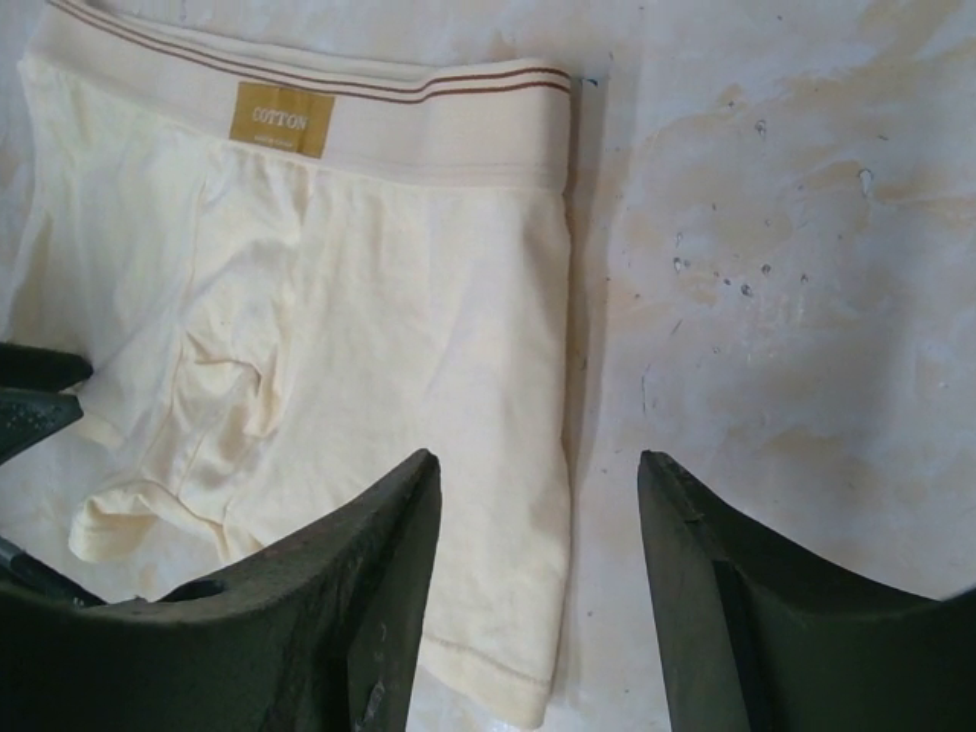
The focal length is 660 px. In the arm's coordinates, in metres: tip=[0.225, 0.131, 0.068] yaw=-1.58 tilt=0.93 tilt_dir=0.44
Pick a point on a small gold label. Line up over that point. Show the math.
Small gold label: pixel (282, 115)
Where the gripper would land: (641, 429)
Offset right in the picture ≈ -0.151 m
Offset up in the picture ≈ 0.116 m
Picture right, in the arm's axes = (cos(yaw), sin(yaw)) = (cos(-1.58), sin(-1.58)) = (-0.009, -1.000)
Picture up, in the arm's axes = (-sin(yaw), cos(yaw)) = (1.000, -0.009)
Move = offset right × picture right + offset up × picture up = -0.151 × (-0.009, -1.000) + 0.116 × (1.000, -0.009) = (0.117, 0.150) m
New position = tip + move = (0.225, 0.131) + (0.117, 0.150) = (0.342, 0.281) m
Distance to move = √(0.117² + 0.150²) = 0.190 m
Lined up before moving (within 0.02 m)? 0.190 ≥ 0.02, so no
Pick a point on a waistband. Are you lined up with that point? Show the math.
Waistband: pixel (462, 125)
Where the gripper would land: (641, 429)
Offset right in the picture ≈ -0.063 m
Offset up in the picture ≈ 0.097 m
Picture right, in the arm's axes = (cos(yaw), sin(yaw)) = (cos(-1.58), sin(-1.58)) = (-0.009, -1.000)
Picture up, in the arm's axes = (-sin(yaw), cos(yaw)) = (1.000, -0.009)
Move = offset right × picture right + offset up × picture up = -0.063 × (-0.009, -1.000) + 0.097 × (1.000, -0.009) = (0.098, 0.062) m
New position = tip + move = (0.225, 0.131) + (0.098, 0.062) = (0.323, 0.193) m
Distance to move = √(0.098² + 0.062²) = 0.116 m
Lined up (within 0.02 m)? 0.116 ≥ 0.02, so no
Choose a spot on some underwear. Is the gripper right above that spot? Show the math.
Underwear: pixel (292, 260)
Where the gripper would land: (641, 429)
Offset right in the picture ≈ -0.150 m
Offset up in the picture ≈ 0.058 m
Picture right, in the arm's axes = (cos(yaw), sin(yaw)) = (cos(-1.58), sin(-1.58)) = (-0.009, -1.000)
Picture up, in the arm's axes = (-sin(yaw), cos(yaw)) = (1.000, -0.009)
Move = offset right × picture right + offset up × picture up = -0.150 × (-0.009, -1.000) + 0.058 × (1.000, -0.009) = (0.059, 0.149) m
New position = tip + move = (0.225, 0.131) + (0.059, 0.149) = (0.284, 0.280) m
Distance to move = √(0.059² + 0.149²) = 0.160 m
Lined up (within 0.02 m)? 0.160 ≥ 0.02, so no
